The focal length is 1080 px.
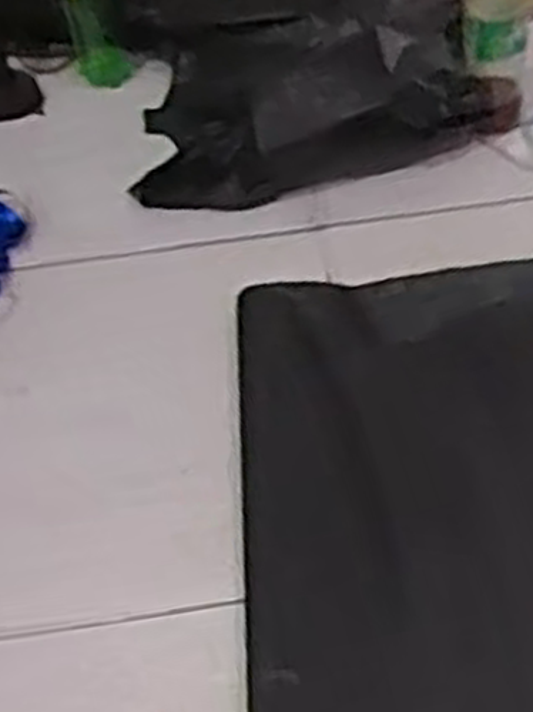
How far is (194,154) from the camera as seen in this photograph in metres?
1.053

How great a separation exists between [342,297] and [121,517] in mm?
255

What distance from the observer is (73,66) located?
122.1cm

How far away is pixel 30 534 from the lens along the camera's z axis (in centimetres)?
84.7

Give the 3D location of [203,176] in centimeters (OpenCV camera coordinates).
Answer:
(-5.8, -16.7, 104.3)

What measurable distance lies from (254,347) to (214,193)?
0.236 metres

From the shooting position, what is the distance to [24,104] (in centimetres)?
117.3

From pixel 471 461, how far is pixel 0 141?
0.613 m

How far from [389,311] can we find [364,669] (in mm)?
334

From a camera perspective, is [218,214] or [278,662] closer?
[278,662]

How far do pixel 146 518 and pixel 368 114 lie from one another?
0.418 m

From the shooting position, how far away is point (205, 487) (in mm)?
831

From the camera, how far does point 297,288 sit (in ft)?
2.986

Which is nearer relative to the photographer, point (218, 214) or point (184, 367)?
point (184, 367)

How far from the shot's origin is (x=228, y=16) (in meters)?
1.144

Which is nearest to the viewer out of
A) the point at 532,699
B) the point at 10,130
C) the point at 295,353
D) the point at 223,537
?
the point at 532,699

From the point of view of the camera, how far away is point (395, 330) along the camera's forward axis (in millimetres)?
887

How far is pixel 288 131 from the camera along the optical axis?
1.018 metres

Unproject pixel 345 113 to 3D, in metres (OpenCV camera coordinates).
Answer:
(0.072, -0.218, 0.994)

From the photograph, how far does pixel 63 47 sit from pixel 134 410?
1.668 ft

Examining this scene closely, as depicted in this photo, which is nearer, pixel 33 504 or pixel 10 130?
pixel 33 504

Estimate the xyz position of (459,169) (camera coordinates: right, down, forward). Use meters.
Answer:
(0.189, -0.182, 1.061)

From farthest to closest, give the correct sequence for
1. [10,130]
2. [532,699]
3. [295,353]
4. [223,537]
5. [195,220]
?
[10,130]
[195,220]
[295,353]
[223,537]
[532,699]
